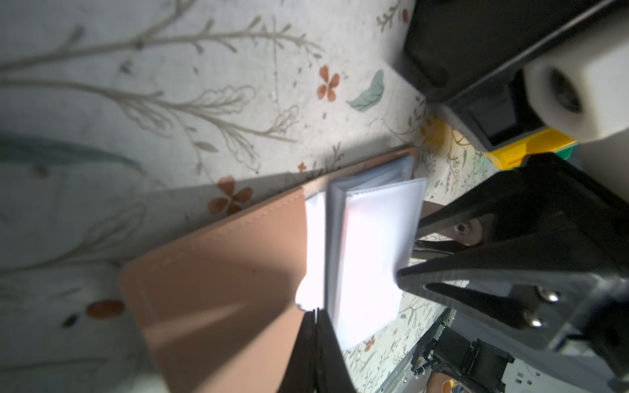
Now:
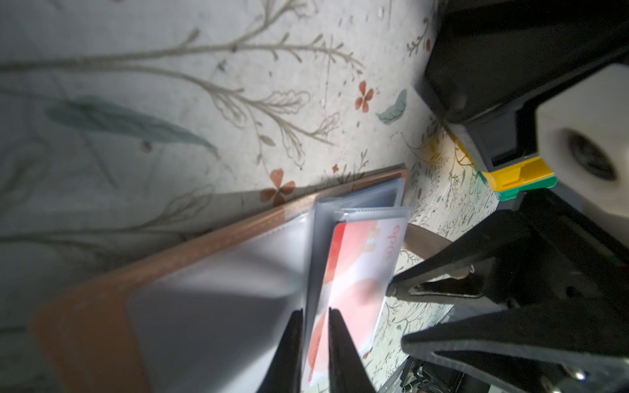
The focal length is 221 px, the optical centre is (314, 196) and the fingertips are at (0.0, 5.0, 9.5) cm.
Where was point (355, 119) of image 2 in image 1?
[319, 110]
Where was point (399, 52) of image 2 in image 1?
[367, 28]
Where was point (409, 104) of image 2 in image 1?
[389, 86]
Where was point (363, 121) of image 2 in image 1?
[331, 111]
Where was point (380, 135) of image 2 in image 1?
[355, 124]
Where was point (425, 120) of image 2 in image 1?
[410, 101]
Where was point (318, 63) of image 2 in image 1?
[260, 51]
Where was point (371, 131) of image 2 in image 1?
[343, 121]
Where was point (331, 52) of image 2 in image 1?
[275, 36]
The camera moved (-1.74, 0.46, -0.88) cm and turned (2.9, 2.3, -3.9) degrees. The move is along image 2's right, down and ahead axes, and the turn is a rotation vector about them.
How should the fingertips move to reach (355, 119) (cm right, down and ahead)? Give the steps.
In image 1: (319, 110)
Lens distortion: small
Corrected for the turn = (319, 110) rotated by (-2.9, -2.3, 3.9) degrees = (315, 123)
Disparity in x = 315 - 355 = -40 px
Pixels from centre = 315 - 314 = 1 px
Depth = (focal length * move right - pixels from centre * move ahead) / disparity = (221 * (-1.74) - 1 * (-0.88)) / (-40) = (-384.54 - (-0.88)) / (-40) = -383.66 / (-40) = 9.6 cm
Right of the camera ≈ 1.8 cm
Down from the camera ≈ -3.1 cm
From the fingertips = (right, down, depth) - fingertips = (1.8, -3.1, 9.6) - (0.0, 5.0, 9.5) = (1.8, -8.1, 0.1) cm
Between the fingers? no
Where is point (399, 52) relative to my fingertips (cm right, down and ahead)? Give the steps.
In image 1: (367, 28)
Lens distortion: small
Corrected for the turn = (367, 28) rotated by (-2.9, -2.3, 3.9) degrees = (366, 50)
Disparity in x = 366 - 399 = -33 px
Pixels from centre = 366 - 314 = 52 px
Depth = (focal length * move right - pixels from centre * move ahead) / disparity = (221 * (-1.74) - 52 * (-0.88)) / (-33) = (-384.54 - (-45.76)) / (-33) = -338.78 / (-33) = 10.3 cm
Right of the camera ≈ 4.0 cm
Down from the camera ≈ -6.3 cm
From the fingertips = (right, down, depth) - fingertips = (4.0, -6.3, 10.3) - (0.0, 5.0, 9.5) = (4.0, -11.3, 0.8) cm
Between the fingers? no
